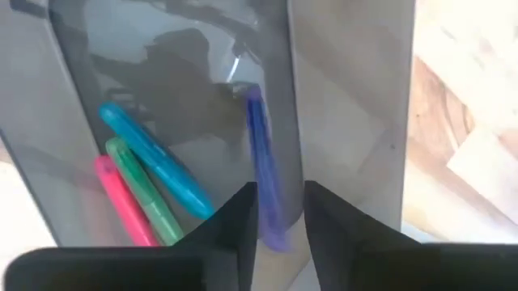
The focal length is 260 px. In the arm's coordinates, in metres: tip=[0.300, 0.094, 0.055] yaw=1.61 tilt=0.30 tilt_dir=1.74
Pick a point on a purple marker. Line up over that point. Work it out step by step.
Purple marker: pixel (263, 153)
Where the gripper would land: (242, 144)
Offset right in the image ~ 0.014 m
Offset up in the image ~ -0.008 m
Image right, in the arm's axes = (cos(yaw), sin(yaw)) = (cos(1.61), sin(1.61)) = (-0.039, 0.999)
Image up, in the arm's axes = (-sin(yaw), cos(yaw)) = (-0.999, -0.039)
Move = offset right * image right + offset up * image up = 0.014 * (-0.039, 0.999) + (-0.008) * (-0.999, -0.039) = (0.007, 0.014) m
Target = tip + move = (0.300, 0.094) + (0.007, 0.014) = (0.307, 0.108) m
Length of the move = sqrt(0.007**2 + 0.014**2) = 0.016 m
Lined up before moving (within 0.02 m)? 0.016 < 0.02, so yes
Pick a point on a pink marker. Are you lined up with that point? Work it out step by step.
Pink marker: pixel (121, 198)
Where the gripper would land: (242, 144)
Offset right in the image ~ -0.074 m
Offset up in the image ~ -0.024 m
Image right, in the arm's axes = (cos(yaw), sin(yaw)) = (cos(1.61), sin(1.61)) = (-0.039, 0.999)
Image up, in the arm's axes = (-sin(yaw), cos(yaw)) = (-0.999, -0.039)
Move = offset right * image right + offset up * image up = -0.074 * (-0.039, 0.999) + (-0.024) * (-0.999, -0.039) = (0.027, -0.073) m
Target = tip + move = (0.300, 0.094) + (0.027, -0.073) = (0.327, 0.021) m
Length of the move = sqrt(0.027**2 + (-0.073)**2) = 0.078 m
Lined up (within 0.02 m)? 0.078 >= 0.02, so no
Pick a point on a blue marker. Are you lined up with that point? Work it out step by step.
Blue marker: pixel (154, 158)
Where the gripper would land: (242, 144)
Offset right in the image ~ -0.053 m
Offset up in the image ~ -0.001 m
Image right, in the arm's axes = (cos(yaw), sin(yaw)) = (cos(1.61), sin(1.61)) = (-0.039, 0.999)
Image up, in the arm's axes = (-sin(yaw), cos(yaw)) = (-0.999, -0.039)
Move = offset right * image right + offset up * image up = -0.053 * (-0.039, 0.999) + (-0.001) * (-0.999, -0.039) = (0.003, -0.053) m
Target = tip + move = (0.300, 0.094) + (0.003, -0.053) = (0.303, 0.041) m
Length of the move = sqrt(0.003**2 + (-0.053)**2) = 0.053 m
Lined up (within 0.02 m)? 0.053 >= 0.02, so no
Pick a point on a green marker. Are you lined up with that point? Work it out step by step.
Green marker: pixel (150, 194)
Where the gripper would land: (242, 144)
Offset right in the image ~ -0.058 m
Offset up in the image ~ -0.024 m
Image right, in the arm's axes = (cos(yaw), sin(yaw)) = (cos(1.61), sin(1.61)) = (-0.039, 0.999)
Image up, in the arm's axes = (-sin(yaw), cos(yaw)) = (-0.999, -0.039)
Move = offset right * image right + offset up * image up = -0.058 * (-0.039, 0.999) + (-0.024) * (-0.999, -0.039) = (0.026, -0.057) m
Target = tip + move = (0.300, 0.094) + (0.026, -0.057) = (0.326, 0.037) m
Length of the move = sqrt(0.026**2 + (-0.057)**2) = 0.063 m
Lined up (within 0.02 m)? 0.063 >= 0.02, so no
